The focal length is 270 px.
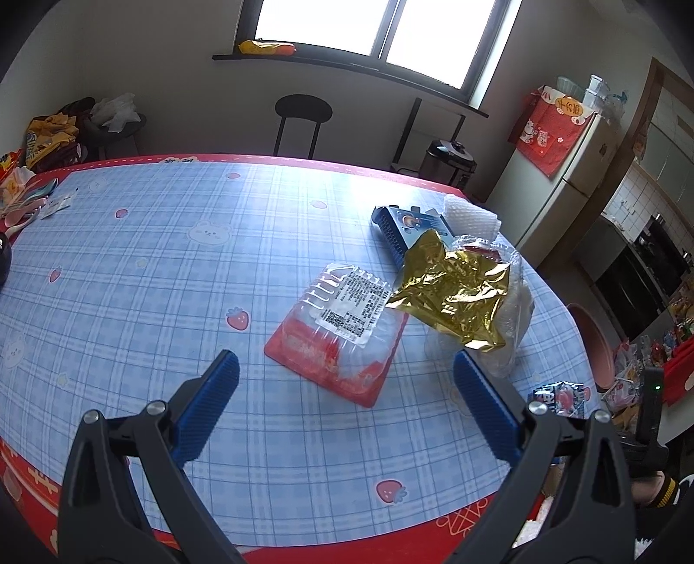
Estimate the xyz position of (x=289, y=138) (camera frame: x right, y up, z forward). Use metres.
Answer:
(-0.297, 0.715, 1.203)

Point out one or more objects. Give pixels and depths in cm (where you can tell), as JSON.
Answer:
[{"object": "black stool", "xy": [303, 107], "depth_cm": 94.5}, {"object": "label", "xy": [343, 321], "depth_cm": 24.7}, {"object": "blue box", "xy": [408, 226], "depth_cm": 39.2}, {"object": "cooker", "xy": [449, 163], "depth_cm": 114.9}, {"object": "white foam net", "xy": [471, 217]}, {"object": "gold foil wrapper", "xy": [451, 295], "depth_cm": 28.2}]

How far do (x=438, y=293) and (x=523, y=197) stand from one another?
1632 millimetres

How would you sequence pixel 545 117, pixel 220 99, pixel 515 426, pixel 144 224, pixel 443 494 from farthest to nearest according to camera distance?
1. pixel 545 117
2. pixel 220 99
3. pixel 144 224
4. pixel 443 494
5. pixel 515 426

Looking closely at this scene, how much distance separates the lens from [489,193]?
1.857m

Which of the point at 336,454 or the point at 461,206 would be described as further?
the point at 461,206

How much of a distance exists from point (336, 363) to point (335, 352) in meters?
0.012

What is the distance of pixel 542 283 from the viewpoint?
41.8 cm

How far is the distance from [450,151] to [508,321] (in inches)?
45.09

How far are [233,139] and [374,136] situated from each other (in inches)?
29.79

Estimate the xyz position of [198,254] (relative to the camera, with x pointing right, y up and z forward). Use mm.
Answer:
(-196, 32, 312)

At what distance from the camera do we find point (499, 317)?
26.8 cm

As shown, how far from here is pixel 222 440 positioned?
0.185 metres

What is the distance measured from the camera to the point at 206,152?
1.099 meters

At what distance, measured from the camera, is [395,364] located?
11.08 inches

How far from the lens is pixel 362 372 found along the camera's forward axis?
26.3 cm

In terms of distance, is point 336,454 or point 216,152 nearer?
point 336,454

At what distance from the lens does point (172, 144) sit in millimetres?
986
